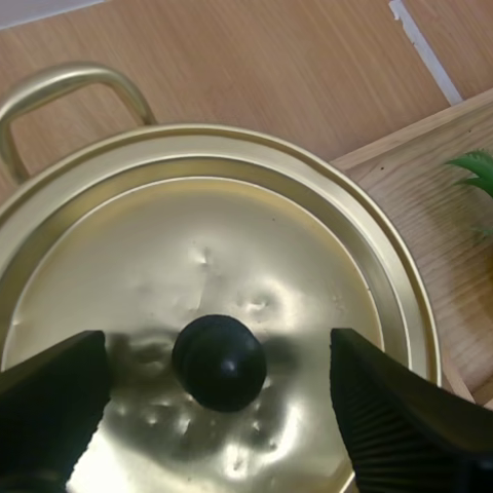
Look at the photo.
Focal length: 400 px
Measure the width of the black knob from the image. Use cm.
2.9
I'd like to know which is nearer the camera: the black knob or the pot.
black knob
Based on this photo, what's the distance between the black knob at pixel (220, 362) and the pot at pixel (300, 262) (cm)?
5.7
